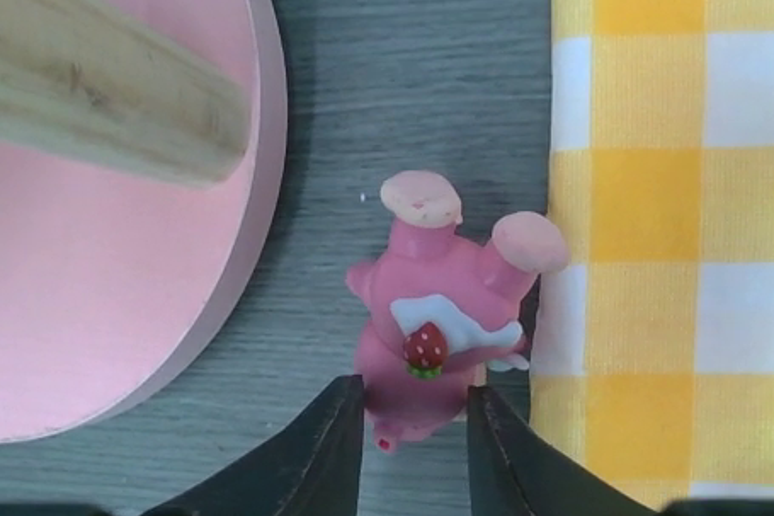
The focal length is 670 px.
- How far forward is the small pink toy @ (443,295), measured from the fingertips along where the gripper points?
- About 13 millimeters.
